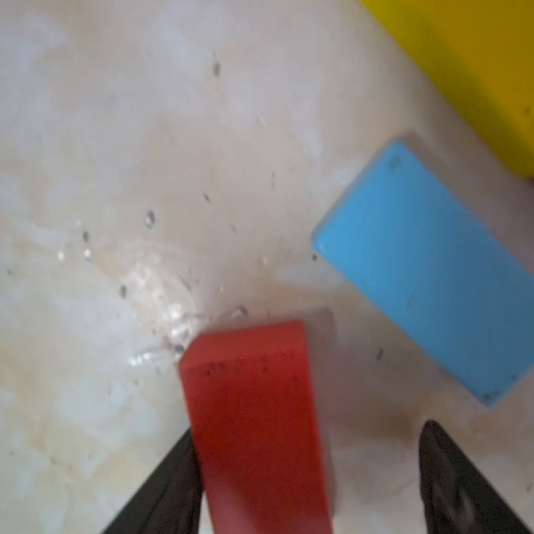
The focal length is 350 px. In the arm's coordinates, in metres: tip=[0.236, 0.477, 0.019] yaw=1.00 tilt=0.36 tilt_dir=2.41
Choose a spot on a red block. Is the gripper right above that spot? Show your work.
Red block: pixel (259, 432)
Spot straight below the gripper: (306, 453)
Error right in the image ≈ -0.012 m
Error up in the image ≈ 0.013 m
Image right, in the arm's axes = (cos(yaw), sin(yaw)) = (cos(1.00), sin(1.00)) = (0.540, 0.841)
Image up, in the arm's axes = (-sin(yaw), cos(yaw)) = (-0.841, 0.540)
Move = error right × image right + error up × image up = -0.012 × (0.540, 0.841) + 0.013 × (-0.841, 0.540) = (-0.017, -0.003) m
New position = tip + move = (0.236, 0.477) + (-0.017, -0.003) = (0.219, 0.474) m
Length of the move = √((-0.017)² + (-0.003)²) = 0.017 m
Lined up (within 0.02 m)? 0.017 < 0.02, so yes
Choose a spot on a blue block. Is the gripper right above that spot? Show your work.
Blue block: pixel (442, 273)
Spot straight below the gripper: (306, 453)
Error right in the image ≈ 0.029 m
Error up in the image ≈ 0.048 m
Image right, in the arm's axes = (cos(yaw), sin(yaw)) = (cos(1.00), sin(1.00)) = (0.540, 0.841)
Image up, in the arm's axes = (-sin(yaw), cos(yaw)) = (-0.841, 0.540)
Move = error right × image right + error up × image up = 0.029 × (0.540, 0.841) + 0.048 × (-0.841, 0.540) = (-0.025, 0.050) m
New position = tip + move = (0.236, 0.477) + (-0.025, 0.050) = (0.211, 0.527) m
Length of the move = √((-0.025)² + 0.050²) = 0.056 m
Lined up (within 0.02 m)? 0.056 ≥ 0.02, so no
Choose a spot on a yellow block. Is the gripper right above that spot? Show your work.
Yellow block: pixel (502, 45)
Spot straight below the gripper: (306, 453)
Error right in the image ≈ 0.037 m
Error up in the image ≈ 0.092 m
Image right, in the arm's axes = (cos(yaw), sin(yaw)) = (cos(1.00), sin(1.00)) = (0.540, 0.841)
Image up, in the arm's axes = (-sin(yaw), cos(yaw)) = (-0.841, 0.540)
Move = error right × image right + error up × image up = 0.037 × (0.540, 0.841) + 0.092 × (-0.841, 0.540) = (-0.057, 0.081) m
New position = tip + move = (0.236, 0.477) + (-0.057, 0.081) = (0.179, 0.558) m
Length of the move = √((-0.057)² + 0.081²) = 0.099 m
Lined up (within 0.02 m)? 0.099 ≥ 0.02, so no
